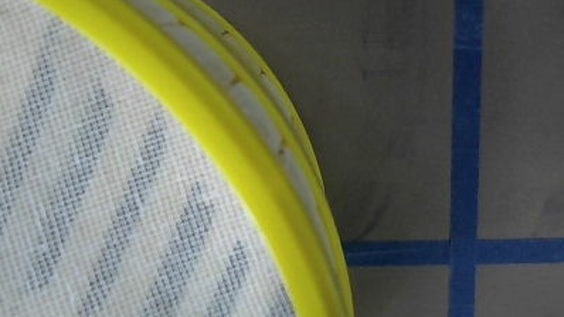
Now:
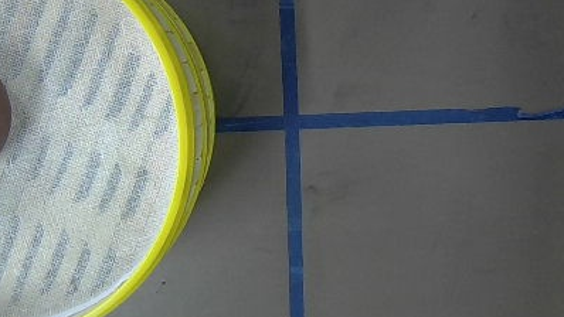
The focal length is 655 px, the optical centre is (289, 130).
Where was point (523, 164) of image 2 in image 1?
out of view
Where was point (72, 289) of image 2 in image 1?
out of view
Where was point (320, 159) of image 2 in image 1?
[510, 315]
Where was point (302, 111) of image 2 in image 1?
[484, 233]
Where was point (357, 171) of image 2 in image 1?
out of view
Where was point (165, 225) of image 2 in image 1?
out of view
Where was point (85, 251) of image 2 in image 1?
out of view
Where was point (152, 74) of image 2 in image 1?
[239, 246]
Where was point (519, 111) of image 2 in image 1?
out of view
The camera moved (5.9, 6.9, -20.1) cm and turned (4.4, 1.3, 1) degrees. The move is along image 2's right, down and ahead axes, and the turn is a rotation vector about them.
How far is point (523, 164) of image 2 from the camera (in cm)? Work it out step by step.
In image 1: out of view, so can't triangulate
Depth ≈ 44.9 cm
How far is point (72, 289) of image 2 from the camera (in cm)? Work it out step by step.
In image 1: out of view, so can't triangulate
Depth ≈ 36.4 cm
